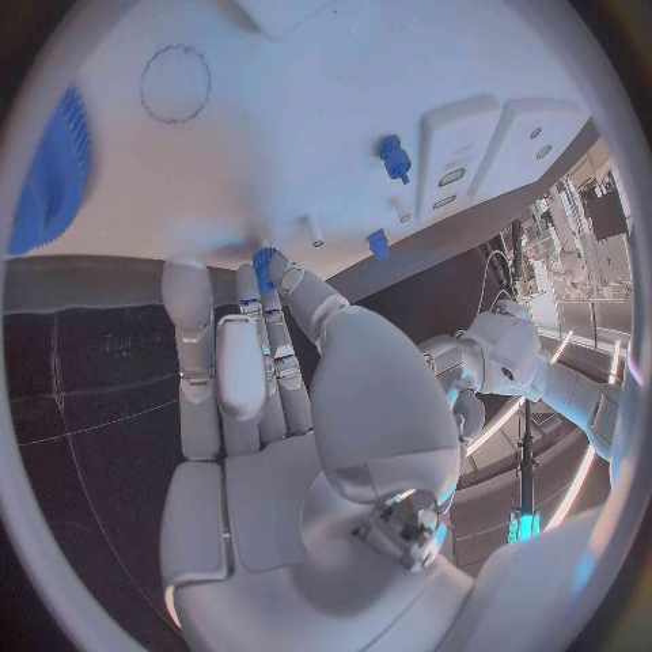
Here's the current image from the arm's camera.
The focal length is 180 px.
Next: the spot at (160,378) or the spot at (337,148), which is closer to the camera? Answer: spot at (337,148)
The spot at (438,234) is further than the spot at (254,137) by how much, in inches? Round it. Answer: 8
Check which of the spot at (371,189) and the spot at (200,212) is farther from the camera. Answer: spot at (371,189)
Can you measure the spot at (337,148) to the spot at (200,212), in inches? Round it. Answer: 3
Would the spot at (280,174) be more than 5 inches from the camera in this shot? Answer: No
